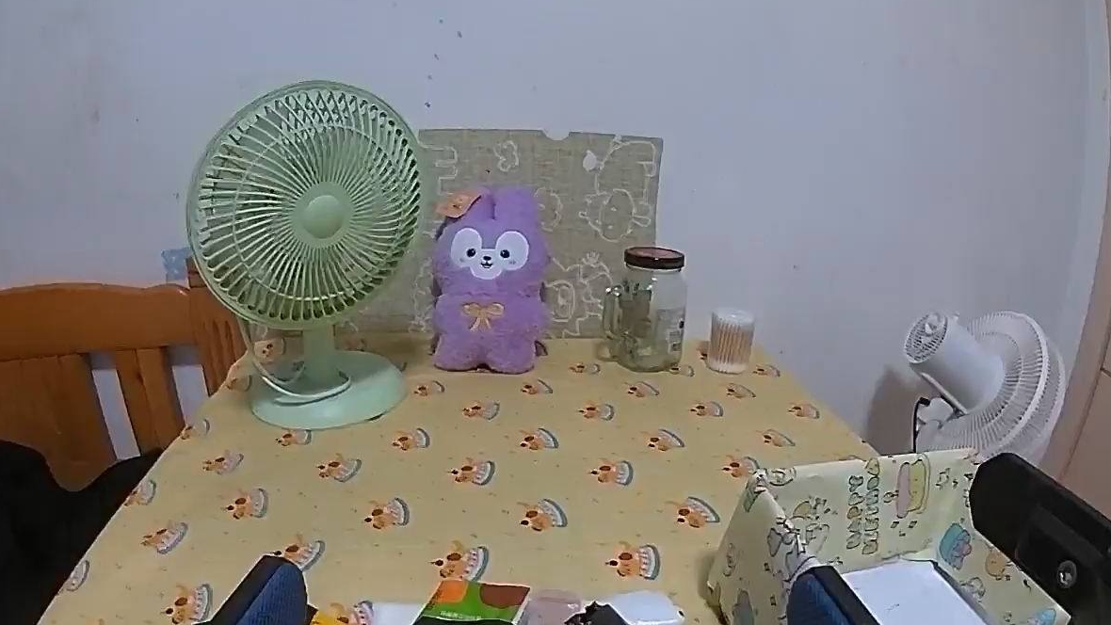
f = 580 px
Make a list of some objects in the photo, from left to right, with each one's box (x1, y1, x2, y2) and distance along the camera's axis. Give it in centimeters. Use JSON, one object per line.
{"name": "green desk fan", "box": [187, 81, 421, 429], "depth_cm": 41.7}
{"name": "purple plush toy", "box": [432, 187, 549, 373], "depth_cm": 65.7}
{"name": "glass jar", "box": [603, 247, 686, 372], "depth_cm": 67.9}
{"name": "cotton swab container", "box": [706, 308, 755, 374], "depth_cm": 70.3}
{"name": "white fan", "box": [905, 312, 1065, 462], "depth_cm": 68.2}

